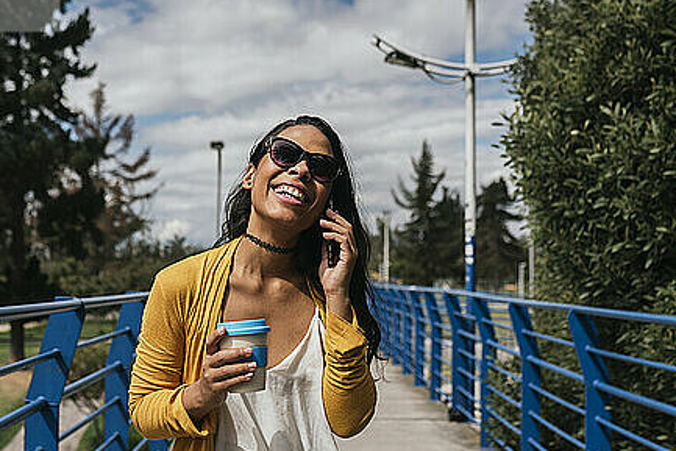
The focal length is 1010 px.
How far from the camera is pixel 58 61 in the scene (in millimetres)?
39086

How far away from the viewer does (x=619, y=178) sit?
6932mm

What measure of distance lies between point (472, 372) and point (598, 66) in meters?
3.14

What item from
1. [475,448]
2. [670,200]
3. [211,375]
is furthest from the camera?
[475,448]

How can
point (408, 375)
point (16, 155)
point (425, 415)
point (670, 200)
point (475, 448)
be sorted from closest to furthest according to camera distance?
point (670, 200), point (475, 448), point (425, 415), point (408, 375), point (16, 155)

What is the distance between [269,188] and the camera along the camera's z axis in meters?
2.45

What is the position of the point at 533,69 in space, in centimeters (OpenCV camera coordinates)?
(181, -145, 949)

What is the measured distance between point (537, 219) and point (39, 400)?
201 inches

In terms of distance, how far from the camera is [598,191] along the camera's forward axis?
23.5ft

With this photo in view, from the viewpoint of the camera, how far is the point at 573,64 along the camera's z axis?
7.59m

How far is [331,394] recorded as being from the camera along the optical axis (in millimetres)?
2338

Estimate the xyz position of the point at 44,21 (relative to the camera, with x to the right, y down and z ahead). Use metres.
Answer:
(-11.58, -8.07, 39.41)

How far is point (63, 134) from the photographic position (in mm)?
37813

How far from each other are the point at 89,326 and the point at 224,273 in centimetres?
6357

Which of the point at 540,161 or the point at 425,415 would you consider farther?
the point at 425,415

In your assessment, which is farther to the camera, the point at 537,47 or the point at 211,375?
the point at 537,47

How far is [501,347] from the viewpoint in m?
7.55

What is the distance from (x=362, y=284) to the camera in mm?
2665

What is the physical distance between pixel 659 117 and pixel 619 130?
304 mm

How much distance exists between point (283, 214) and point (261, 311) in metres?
0.25

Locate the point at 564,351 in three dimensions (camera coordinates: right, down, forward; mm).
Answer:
(1786, 999, 8059)

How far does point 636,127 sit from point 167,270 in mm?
5130
